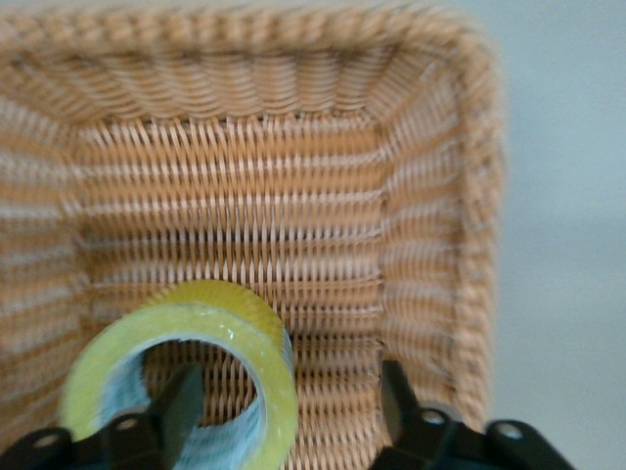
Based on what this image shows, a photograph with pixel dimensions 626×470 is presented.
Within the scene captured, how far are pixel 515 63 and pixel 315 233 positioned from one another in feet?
0.50

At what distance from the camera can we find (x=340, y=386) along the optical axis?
9.09 inches

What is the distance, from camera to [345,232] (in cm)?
21.8

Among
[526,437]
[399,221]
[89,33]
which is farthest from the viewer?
[399,221]

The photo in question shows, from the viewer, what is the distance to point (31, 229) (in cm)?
19.0

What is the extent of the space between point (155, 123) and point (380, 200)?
132mm

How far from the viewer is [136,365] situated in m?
0.22

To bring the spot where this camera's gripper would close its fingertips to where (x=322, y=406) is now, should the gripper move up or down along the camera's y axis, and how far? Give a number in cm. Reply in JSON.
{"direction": "down", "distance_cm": 4.5}

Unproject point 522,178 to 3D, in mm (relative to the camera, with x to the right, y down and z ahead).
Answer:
(125, -35, 227)

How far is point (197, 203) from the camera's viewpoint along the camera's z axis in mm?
214

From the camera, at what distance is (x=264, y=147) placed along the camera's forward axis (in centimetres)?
21.1

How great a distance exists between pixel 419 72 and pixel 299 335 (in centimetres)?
15.5

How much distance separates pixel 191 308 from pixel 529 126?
21.5cm

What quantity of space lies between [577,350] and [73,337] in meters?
0.31

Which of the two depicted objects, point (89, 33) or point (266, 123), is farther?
point (266, 123)

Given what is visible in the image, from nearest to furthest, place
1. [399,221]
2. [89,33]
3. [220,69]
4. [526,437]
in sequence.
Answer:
[526,437] → [89,33] → [220,69] → [399,221]

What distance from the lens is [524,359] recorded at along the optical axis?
0.24 meters

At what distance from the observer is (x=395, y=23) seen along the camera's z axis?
15.1 cm

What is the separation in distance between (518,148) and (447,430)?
0.18m

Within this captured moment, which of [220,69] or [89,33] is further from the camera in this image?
[220,69]

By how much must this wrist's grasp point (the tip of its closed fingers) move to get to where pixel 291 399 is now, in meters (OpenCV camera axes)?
(0.000, 0.015, 0.009)

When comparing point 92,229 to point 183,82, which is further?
point 92,229

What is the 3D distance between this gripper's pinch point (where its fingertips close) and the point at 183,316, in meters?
0.05

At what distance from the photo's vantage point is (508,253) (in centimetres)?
23.1

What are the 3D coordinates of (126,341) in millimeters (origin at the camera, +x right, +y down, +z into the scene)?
(-85, 47, 169)

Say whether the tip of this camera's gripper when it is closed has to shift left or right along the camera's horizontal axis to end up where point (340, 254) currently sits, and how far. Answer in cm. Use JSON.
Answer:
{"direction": "right", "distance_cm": 2.6}

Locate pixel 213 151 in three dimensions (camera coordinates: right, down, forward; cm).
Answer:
(-5.6, -4.7, 21.0)
